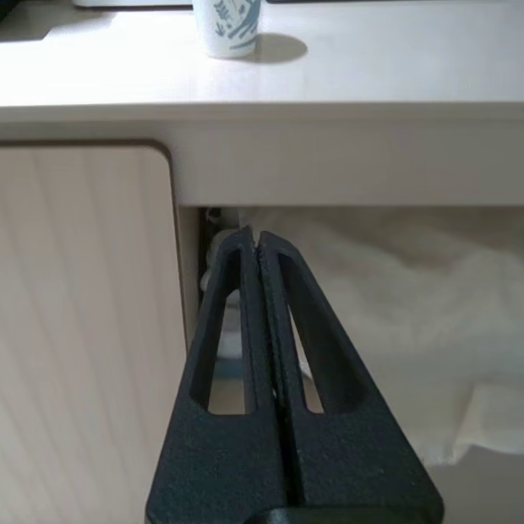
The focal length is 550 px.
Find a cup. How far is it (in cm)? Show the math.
Position in the image: (239, 5)
Edges: (193, 9), (261, 9)
Size in the image = 261 − 193 = 68 px
Real size ≈ 5.8 cm
Distance from the camera = focal length × real size ÷ size in the image = 550 × 5.8 ÷ 68 = 46.9 cm
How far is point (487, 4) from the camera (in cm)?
58.7
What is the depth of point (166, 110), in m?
0.437
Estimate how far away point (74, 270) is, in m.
0.547
